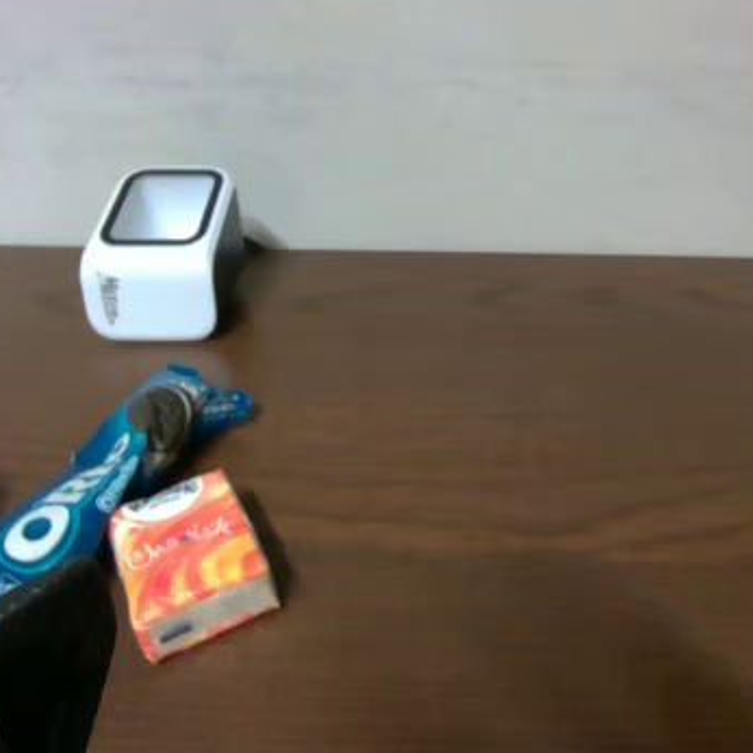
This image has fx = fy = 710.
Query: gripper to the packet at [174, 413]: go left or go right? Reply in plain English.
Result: The answer is left.
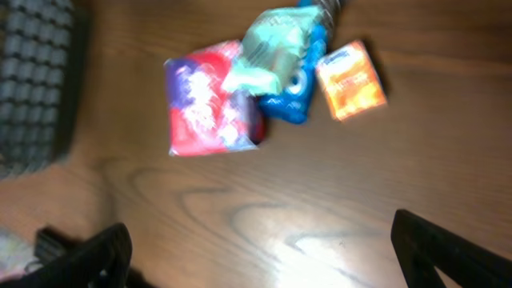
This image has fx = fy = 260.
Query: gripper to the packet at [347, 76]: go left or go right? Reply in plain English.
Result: The answer is right.
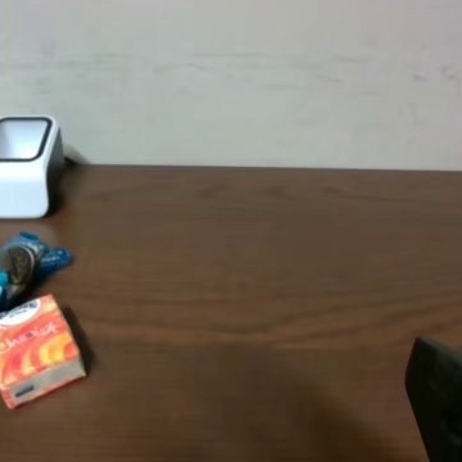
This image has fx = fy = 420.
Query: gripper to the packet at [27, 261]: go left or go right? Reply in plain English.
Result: The answer is left.
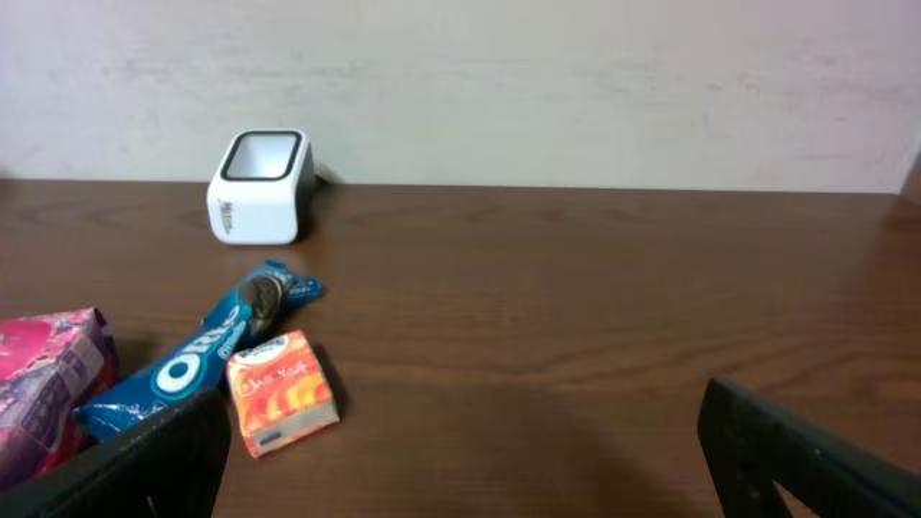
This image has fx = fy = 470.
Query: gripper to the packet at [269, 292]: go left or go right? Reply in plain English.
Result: The answer is left.
